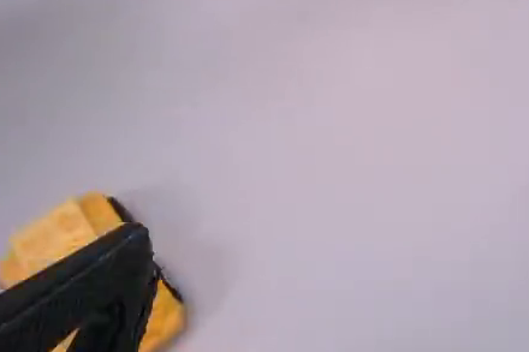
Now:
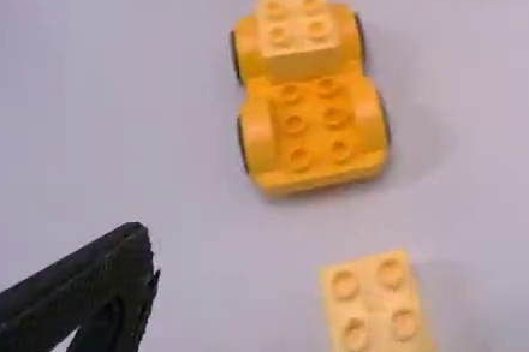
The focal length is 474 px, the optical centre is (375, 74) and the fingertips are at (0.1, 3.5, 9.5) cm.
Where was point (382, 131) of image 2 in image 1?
[169, 295]
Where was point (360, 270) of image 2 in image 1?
out of view
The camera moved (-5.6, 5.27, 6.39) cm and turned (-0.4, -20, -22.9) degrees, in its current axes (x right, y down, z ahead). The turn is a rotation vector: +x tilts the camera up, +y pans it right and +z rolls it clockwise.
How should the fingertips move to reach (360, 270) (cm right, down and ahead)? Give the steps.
Same point in image 1: out of view, so can't triangulate
Depth by eye ≈ 16.2 cm
Right of the camera = (x − centre x) × depth / focal length = (360 − 375) × 16.2 / 474 = -0.5 cm
Down from the camera = (y − centre y) × depth / focal length = (270 − 74) × 16.2 / 474 = 6.7 cm
Offset = (right, down, depth) − fingertips = (-0.5, 6.7, 16.2) − (0.1, 3.5, 9.5) = (-0.6, 3.2, 6.7) cm
Would the fingertips close on that exact spot? no
